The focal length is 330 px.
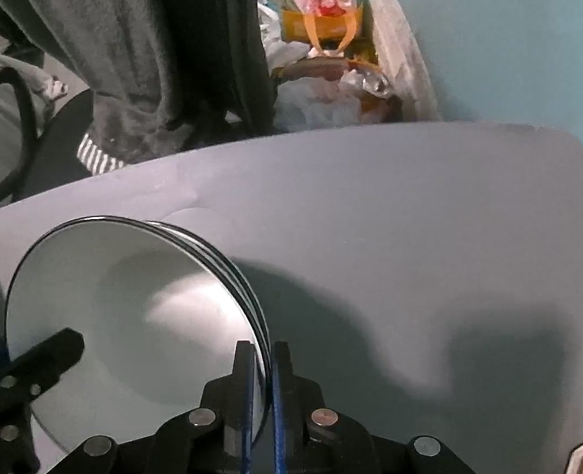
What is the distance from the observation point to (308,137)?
193 millimetres

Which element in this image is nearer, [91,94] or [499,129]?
[499,129]

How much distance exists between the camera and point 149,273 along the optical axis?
0.515 feet

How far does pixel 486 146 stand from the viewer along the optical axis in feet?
0.610

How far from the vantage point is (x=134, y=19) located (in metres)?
0.224

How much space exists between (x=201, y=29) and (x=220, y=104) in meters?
0.149

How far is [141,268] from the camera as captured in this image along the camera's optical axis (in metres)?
0.156

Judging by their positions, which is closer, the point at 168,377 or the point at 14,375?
the point at 14,375

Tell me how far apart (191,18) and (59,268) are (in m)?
0.210

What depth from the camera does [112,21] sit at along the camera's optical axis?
232mm

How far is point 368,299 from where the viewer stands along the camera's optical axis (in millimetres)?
186

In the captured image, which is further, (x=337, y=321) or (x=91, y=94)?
(x=91, y=94)

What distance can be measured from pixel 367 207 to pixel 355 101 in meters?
0.513

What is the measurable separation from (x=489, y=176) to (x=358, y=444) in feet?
0.607

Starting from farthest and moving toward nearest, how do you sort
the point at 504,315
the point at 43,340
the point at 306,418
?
the point at 504,315, the point at 43,340, the point at 306,418

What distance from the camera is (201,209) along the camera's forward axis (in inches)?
7.71

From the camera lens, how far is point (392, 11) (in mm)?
520

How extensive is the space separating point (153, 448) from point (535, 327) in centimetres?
23.1

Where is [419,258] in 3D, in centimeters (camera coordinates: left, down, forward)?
(-7.5, 1.2, 18.5)

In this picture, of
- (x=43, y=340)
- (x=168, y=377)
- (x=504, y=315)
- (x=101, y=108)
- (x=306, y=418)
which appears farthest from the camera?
(x=101, y=108)

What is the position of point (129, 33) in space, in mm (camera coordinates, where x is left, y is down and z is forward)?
(146, -197, 245)

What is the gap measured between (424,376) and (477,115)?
341 mm

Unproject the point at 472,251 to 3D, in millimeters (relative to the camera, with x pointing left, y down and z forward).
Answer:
(-111, 7, 183)
